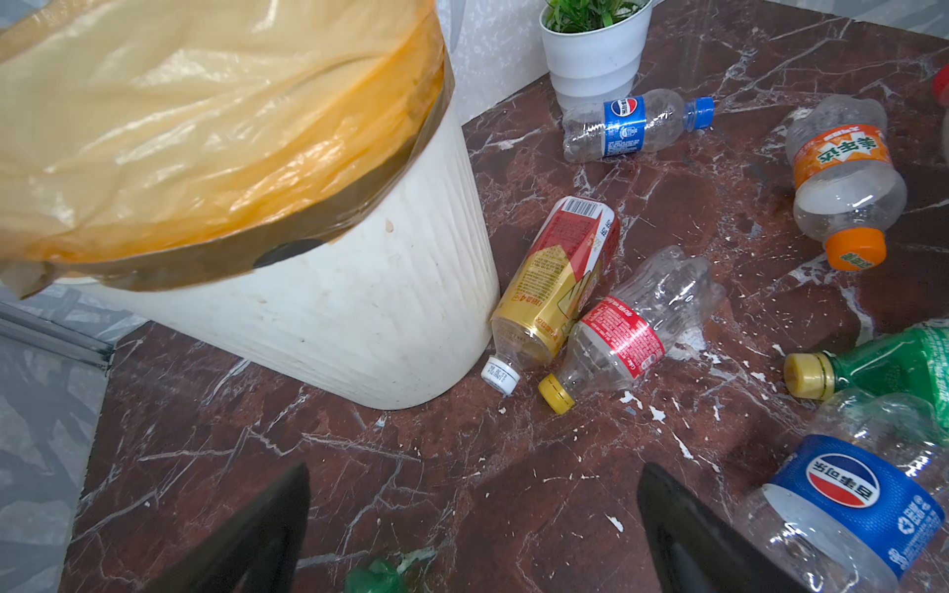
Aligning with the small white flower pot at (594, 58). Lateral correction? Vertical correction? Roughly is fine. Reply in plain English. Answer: 15 cm to the right and 14 cm up.
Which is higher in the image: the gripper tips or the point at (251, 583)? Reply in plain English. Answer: The gripper tips are higher in the image.
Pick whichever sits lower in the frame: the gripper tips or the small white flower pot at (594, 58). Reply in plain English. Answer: In the frame, the gripper tips appear lower than the small white flower pot at (594, 58).
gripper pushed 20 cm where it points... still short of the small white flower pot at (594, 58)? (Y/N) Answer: Y
